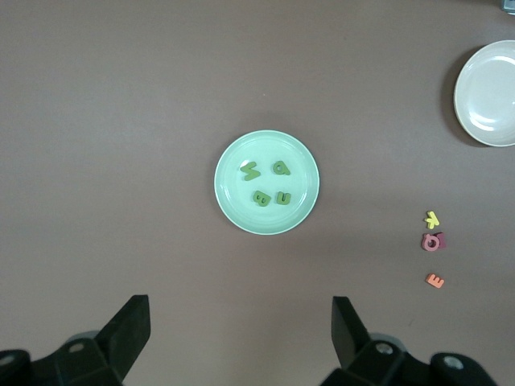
**Question:** Along the approach vector, what's the offset from the TCP to the green letters @ <261, 198>?
**Answer:** Something like 17.7 inches.

**Question:** With a tolerance of 2 inches, is the gripper pointed at the green letters @ <261, 198>?
**Answer:** Yes

